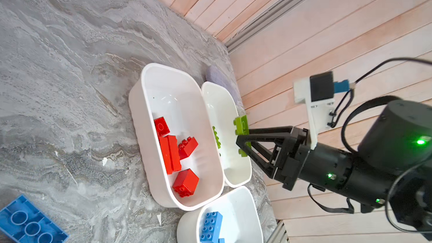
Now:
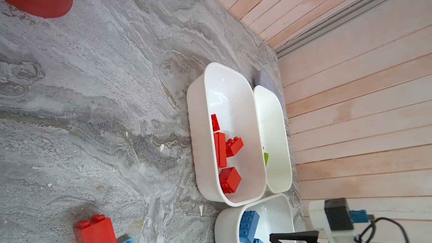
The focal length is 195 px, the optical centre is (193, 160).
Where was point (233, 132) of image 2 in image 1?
[187, 132]
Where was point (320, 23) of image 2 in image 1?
[262, 15]
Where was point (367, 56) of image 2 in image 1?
[306, 43]
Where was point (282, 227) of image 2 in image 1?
[248, 219]
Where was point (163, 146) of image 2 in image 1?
[105, 159]
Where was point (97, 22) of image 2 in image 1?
[0, 29]
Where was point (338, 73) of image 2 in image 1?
[284, 62]
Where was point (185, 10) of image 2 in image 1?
[118, 9]
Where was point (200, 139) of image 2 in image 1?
[147, 145]
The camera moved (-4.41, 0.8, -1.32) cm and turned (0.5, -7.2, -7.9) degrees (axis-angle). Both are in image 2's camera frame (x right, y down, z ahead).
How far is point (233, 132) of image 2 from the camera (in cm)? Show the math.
In image 1: (187, 132)
Lens distortion: small
With the camera's turn undone = (187, 132) rotated by (-0.5, 7.2, 7.9) degrees = (215, 135)
Shift in x = 215 − 233 = -18 px
Pixels from centre = 215 − 193 = 22 px
Depth = (focal length × move right − pixels from centre × move ahead) ÷ shift = (195 × (-4.41) − 22 × (-1.32)) ÷ (-18) = (-859.95 − (-29.04)) ÷ (-18) = -830.91 ÷ (-18) = 46.2 cm
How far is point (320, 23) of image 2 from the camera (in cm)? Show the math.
In image 1: (262, 15)
Lens distortion: small, but non-square pixels can throw off triangulation
Estimated depth ≈ 69.9 cm
